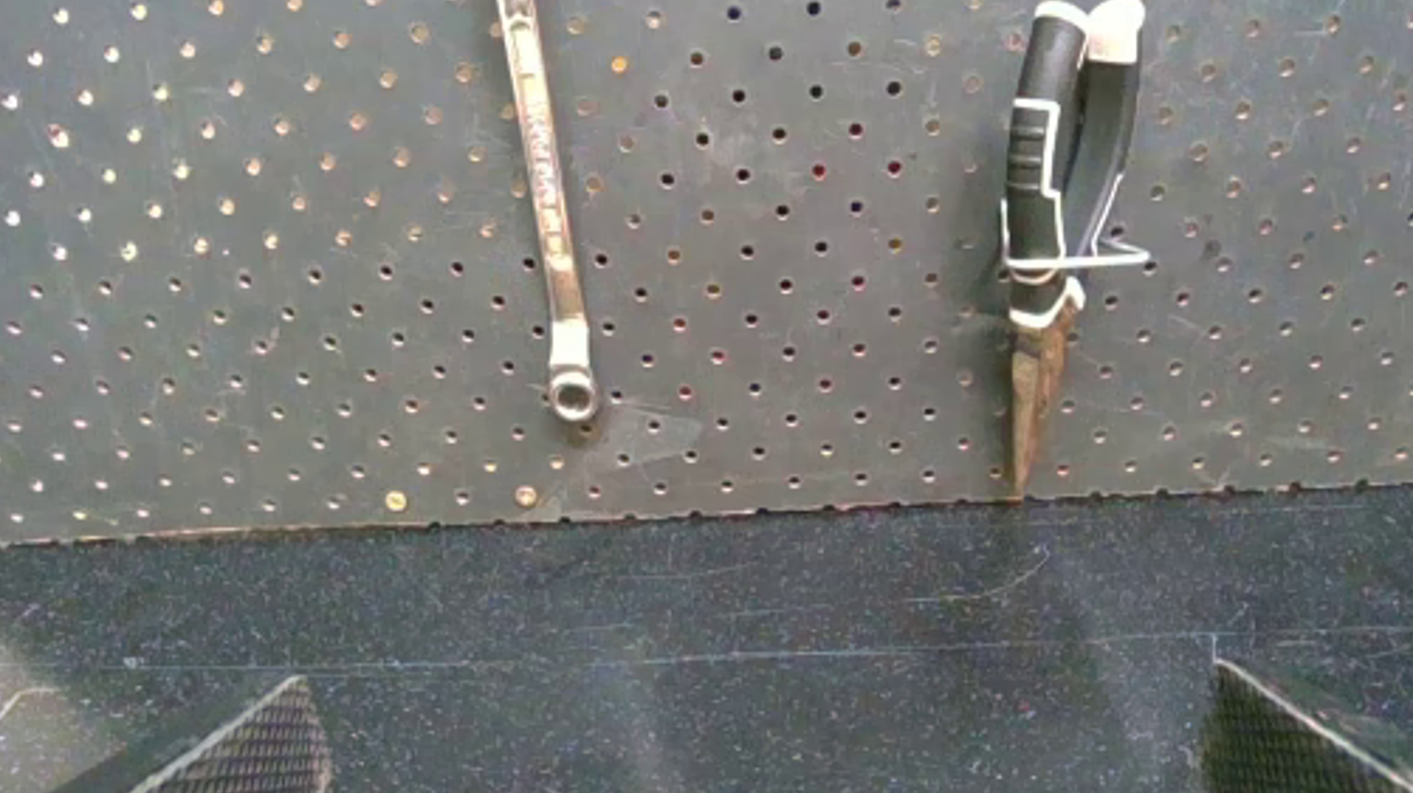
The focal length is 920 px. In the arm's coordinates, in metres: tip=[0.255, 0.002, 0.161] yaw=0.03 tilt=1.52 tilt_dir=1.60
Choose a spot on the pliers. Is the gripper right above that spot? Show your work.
Pliers: pixel (1081, 69)
Where the gripper would land: below the picture
Error right in the picture ≈ 0.093 m
Error up in the picture ≈ 0.239 m
Picture right, in the arm's axes = (cos(yaw), sin(yaw)) = (cos(0.03), sin(0.03)) = (1.000, 0.030)
Picture up, in the arm's axes = (-sin(yaw), cos(yaw)) = (-0.030, 1.000)
Move = error right * picture right + error up * picture up = 0.093 * (1.000, 0.030) + 0.239 * (-0.030, 1.000) = (0.086, 0.242) m
Goal = tip + move = (0.255, 0.002) + (0.086, 0.242) = (0.341, 0.244) m
Length of the move = sqrt(0.086^2 + 0.242^2) = 0.257 m
Lined up (within 0.02 m)? 0.257 >= 0.02, so no
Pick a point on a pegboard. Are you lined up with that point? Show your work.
Pegboard: pixel (204, 286)
Where the gripper would land: below the picture
Error right in the picture ≈ -0.210 m
Error up in the picture ≈ 0.225 m
Picture right, in the arm's axes = (cos(yaw), sin(yaw)) = (cos(0.03), sin(0.03)) = (1.000, 0.030)
Picture up, in the arm's axes = (-sin(yaw), cos(yaw)) = (-0.030, 1.000)
Move = error right * picture right + error up * picture up = -0.210 * (1.000, 0.030) + 0.225 * (-0.030, 1.000) = (-0.217, 0.219) m
Goal = tip + move = (0.255, 0.002) + (-0.217, 0.219) = (0.038, 0.221) m
Length of the move = sqrt((-0.217)^2 + 0.219^2) = 0.308 m
Lined up (within 0.02 m)? 0.308 >= 0.02, so no
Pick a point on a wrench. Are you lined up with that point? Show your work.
Wrench: pixel (568, 317)
Where the gripper would land: below the picture
Error right in the picture ≈ -0.078 m
Error up in the picture ≈ 0.229 m
Picture right, in the arm's axes = (cos(yaw), sin(yaw)) = (cos(0.03), sin(0.03)) = (1.000, 0.030)
Picture up, in the arm's axes = (-sin(yaw), cos(yaw)) = (-0.030, 1.000)
Move = error right * picture right + error up * picture up = -0.078 * (1.000, 0.030) + 0.229 * (-0.030, 1.000) = (-0.085, 0.227) m
Goal = tip + move = (0.255, 0.002) + (-0.085, 0.227) = (0.170, 0.229) m
Length of the move = sqrt((-0.085)^2 + 0.227^2) = 0.242 m
Lined up (within 0.02 m)? 0.242 >= 0.02, so no
